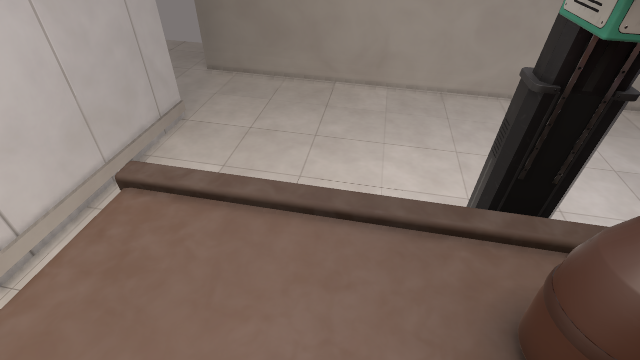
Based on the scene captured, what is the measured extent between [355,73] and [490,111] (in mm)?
1112

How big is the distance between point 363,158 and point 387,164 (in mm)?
147

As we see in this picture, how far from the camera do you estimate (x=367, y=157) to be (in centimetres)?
198.0

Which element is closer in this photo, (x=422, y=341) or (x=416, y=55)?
(x=422, y=341)

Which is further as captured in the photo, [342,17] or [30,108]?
[342,17]

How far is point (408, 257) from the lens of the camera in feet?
1.412

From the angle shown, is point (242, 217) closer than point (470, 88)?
Yes

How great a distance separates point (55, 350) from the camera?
0.328 metres

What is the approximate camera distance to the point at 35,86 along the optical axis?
1270mm

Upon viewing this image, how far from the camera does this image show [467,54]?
100.51 inches

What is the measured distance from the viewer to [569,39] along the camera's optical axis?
60.4 centimetres

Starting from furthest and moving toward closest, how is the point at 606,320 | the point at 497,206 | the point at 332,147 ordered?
1. the point at 332,147
2. the point at 497,206
3. the point at 606,320

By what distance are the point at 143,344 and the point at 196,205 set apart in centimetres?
20.7

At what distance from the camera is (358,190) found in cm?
173.8

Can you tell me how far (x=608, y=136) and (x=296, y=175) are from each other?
7.140 feet

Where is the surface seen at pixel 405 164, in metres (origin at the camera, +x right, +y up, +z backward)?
(0.504, 0.091, -1.934)

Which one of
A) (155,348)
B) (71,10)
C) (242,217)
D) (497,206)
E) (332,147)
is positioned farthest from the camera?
(332,147)

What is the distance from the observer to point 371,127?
2265 mm

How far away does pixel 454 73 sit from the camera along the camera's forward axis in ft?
8.718

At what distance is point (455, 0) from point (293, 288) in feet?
8.582

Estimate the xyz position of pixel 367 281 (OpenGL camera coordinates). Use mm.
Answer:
(58, -124, -400)

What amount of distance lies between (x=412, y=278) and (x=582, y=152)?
589 mm

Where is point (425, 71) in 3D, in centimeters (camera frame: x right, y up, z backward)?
(86.4, 88.9, -268.9)
